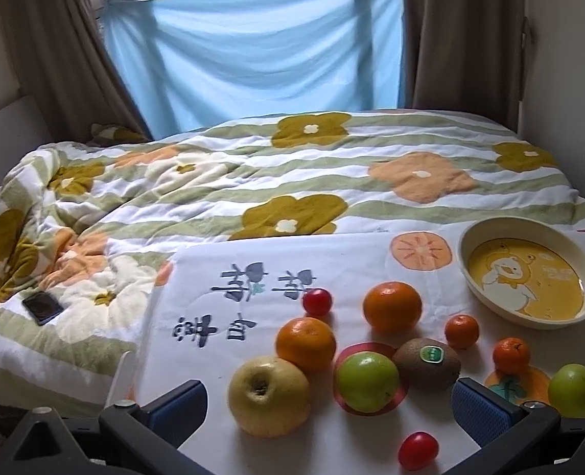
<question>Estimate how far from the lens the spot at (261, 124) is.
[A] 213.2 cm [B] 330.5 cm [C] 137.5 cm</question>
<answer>C</answer>
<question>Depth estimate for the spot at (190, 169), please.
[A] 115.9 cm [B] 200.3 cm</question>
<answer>A</answer>
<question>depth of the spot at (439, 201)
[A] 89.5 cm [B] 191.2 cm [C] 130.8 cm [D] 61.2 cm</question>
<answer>A</answer>
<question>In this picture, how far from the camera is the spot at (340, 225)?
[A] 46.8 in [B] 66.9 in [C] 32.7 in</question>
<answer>C</answer>
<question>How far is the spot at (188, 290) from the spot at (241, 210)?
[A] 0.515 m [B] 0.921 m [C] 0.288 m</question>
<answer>A</answer>
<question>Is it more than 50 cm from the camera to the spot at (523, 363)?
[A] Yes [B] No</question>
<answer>B</answer>
